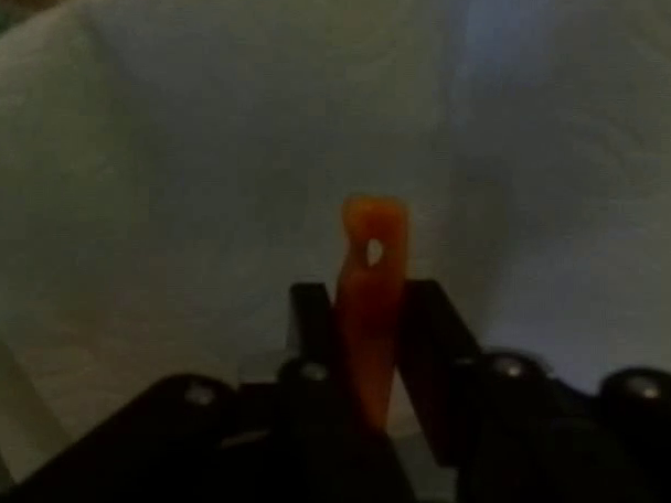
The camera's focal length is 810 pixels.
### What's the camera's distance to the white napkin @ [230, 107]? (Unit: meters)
0.151 meters.

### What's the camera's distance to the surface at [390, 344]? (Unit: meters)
0.169 meters.

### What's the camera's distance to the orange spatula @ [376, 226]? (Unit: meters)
0.156 meters.

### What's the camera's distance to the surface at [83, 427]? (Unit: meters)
0.186 meters.

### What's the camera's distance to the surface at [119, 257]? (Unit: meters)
0.163 meters.

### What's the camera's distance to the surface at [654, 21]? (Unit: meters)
0.170 meters.

